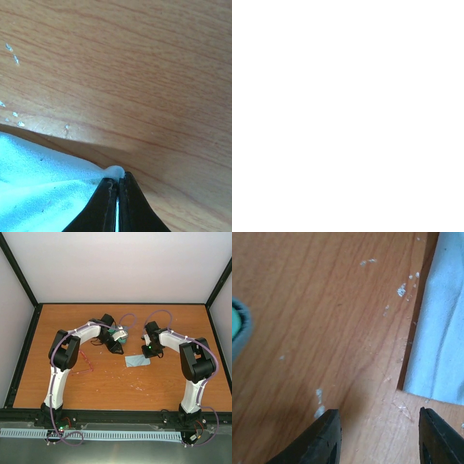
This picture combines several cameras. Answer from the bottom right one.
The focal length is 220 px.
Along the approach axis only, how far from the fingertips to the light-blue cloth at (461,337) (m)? 0.060 m from the fingertips.
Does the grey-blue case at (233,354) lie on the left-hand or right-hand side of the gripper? For the grey-blue case at (233,354), it's left.
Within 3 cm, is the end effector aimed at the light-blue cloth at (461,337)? No.
